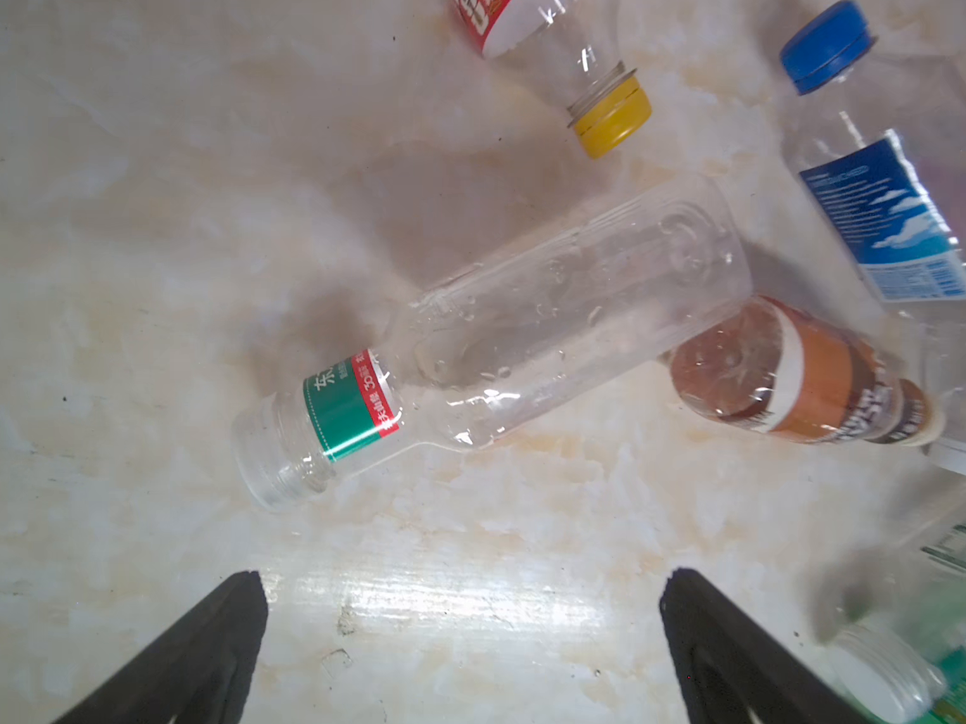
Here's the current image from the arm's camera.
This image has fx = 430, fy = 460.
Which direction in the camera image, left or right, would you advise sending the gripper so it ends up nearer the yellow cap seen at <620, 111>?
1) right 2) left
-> 1) right
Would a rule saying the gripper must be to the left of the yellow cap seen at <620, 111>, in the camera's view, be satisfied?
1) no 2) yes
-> 2) yes
